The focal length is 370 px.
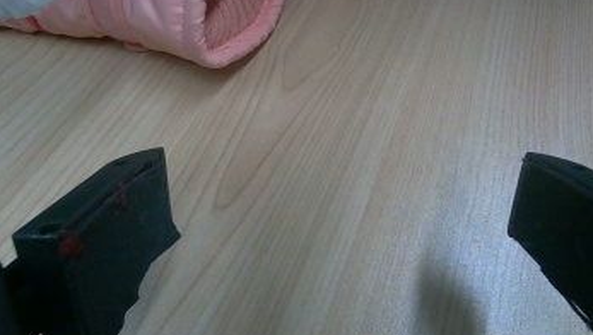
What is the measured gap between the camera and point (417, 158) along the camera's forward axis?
0.14 meters

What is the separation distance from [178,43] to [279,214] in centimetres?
7.6

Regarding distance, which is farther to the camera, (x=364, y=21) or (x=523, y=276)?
(x=364, y=21)

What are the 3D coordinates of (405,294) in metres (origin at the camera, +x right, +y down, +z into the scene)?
(0.033, 0.038, 0.111)

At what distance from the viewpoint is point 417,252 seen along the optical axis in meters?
0.12

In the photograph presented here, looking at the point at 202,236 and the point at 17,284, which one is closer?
the point at 17,284

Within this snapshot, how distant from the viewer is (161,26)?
0.456 ft

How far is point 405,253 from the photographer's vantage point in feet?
0.39

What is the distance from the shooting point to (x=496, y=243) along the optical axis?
0.384 feet

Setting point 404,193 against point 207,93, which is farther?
point 207,93

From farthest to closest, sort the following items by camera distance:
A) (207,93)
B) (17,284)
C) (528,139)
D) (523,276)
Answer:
(207,93)
(528,139)
(523,276)
(17,284)

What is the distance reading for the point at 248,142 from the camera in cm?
14.3

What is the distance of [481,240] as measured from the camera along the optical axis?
0.12m

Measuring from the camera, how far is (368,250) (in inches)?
4.67

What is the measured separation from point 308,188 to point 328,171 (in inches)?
0.40

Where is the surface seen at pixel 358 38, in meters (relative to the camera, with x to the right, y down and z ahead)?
(0.029, -0.061, 0.171)

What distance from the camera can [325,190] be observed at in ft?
0.43

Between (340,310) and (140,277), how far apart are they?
5.7 cm

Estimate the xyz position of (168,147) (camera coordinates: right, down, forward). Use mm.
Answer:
(-49, -8, 144)

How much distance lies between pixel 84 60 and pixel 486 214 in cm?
18.2

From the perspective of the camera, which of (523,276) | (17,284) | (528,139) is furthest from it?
(528,139)

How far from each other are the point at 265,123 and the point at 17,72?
12.1cm

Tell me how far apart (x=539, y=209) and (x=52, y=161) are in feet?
0.53
